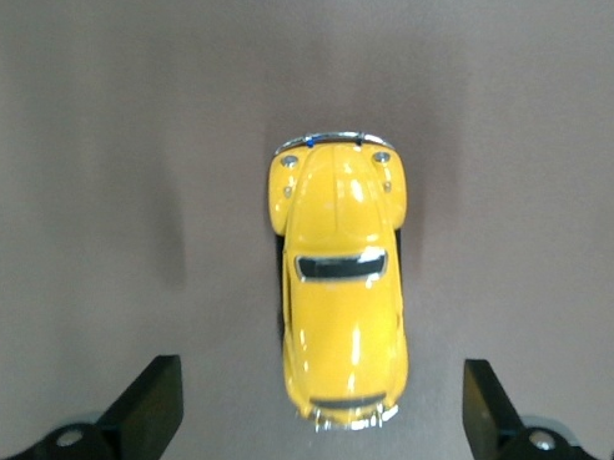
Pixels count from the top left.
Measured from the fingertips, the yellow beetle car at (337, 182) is 2.5 inches away.
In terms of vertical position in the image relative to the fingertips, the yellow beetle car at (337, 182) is further up.
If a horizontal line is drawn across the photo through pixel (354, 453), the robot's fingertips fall above it.
